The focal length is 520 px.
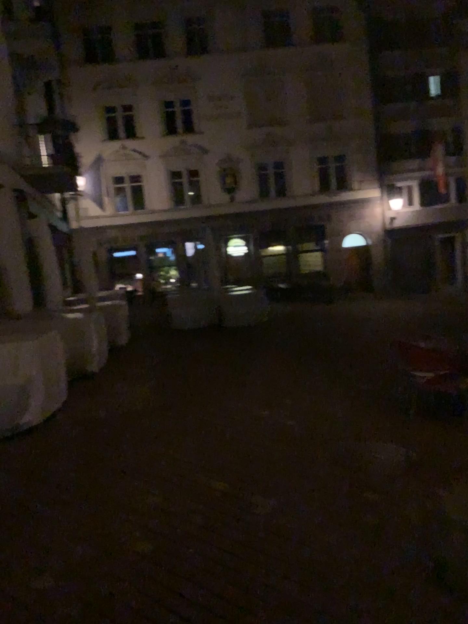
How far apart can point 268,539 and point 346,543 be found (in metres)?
0.45

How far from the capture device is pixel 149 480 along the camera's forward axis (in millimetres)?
3922

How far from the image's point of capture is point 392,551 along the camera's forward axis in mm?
2877

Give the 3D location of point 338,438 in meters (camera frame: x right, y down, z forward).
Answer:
(0.95, 1.20, 4.69)

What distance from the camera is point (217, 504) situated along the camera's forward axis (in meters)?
3.51

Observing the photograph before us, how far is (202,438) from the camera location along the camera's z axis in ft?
15.7

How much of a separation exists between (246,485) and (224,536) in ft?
2.35

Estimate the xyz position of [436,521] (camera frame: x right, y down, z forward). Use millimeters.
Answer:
(1192, 1269, 3064)

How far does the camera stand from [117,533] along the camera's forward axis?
10.3 feet

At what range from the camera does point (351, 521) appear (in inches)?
127

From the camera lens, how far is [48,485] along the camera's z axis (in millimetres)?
3887

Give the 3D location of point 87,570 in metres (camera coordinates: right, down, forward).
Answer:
(-0.77, 1.41, 2.78)

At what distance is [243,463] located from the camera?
4207 mm

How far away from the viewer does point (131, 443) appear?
4.70 meters
